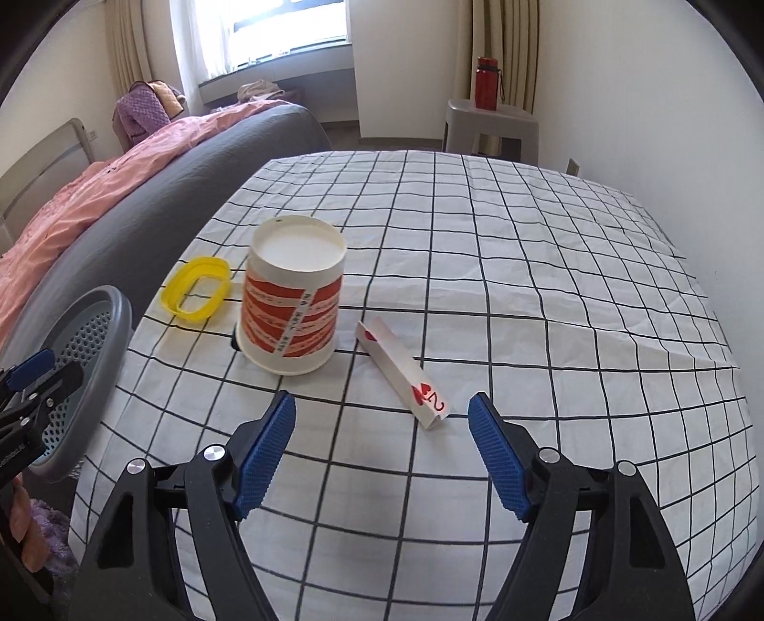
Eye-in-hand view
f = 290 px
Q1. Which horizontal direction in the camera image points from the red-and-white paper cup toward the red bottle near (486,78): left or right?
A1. Right

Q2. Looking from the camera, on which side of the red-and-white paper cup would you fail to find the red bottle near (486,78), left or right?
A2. Left

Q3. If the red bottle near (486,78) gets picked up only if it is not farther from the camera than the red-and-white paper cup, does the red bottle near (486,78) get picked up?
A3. No

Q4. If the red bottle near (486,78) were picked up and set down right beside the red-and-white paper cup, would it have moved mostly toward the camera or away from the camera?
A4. Toward the camera

